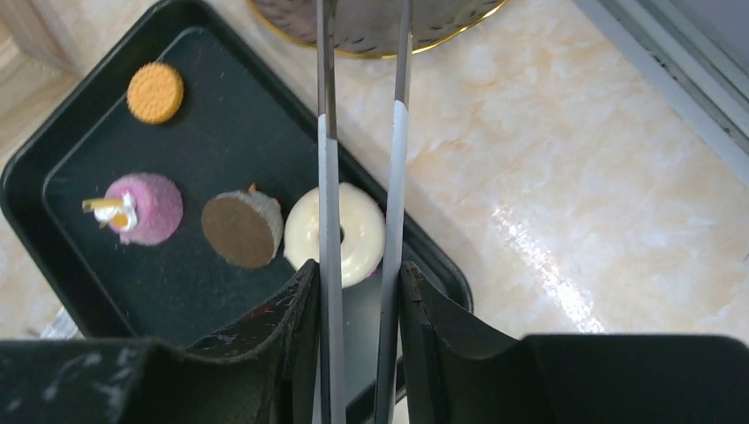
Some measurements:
For the brown disc at (235, 227) to come late in a sideways sweep across the picture, which side should the sweep start on, right or left?
Answer: right
Want the tray at (164, 291) farther from the image centre? Push it from which side, right or left?
Answer: right
If the white doughnut at (362, 221) were shoved straight toward the brown disc at (235, 227), which way would it slide in the camera's view, left or right?
Answer: left
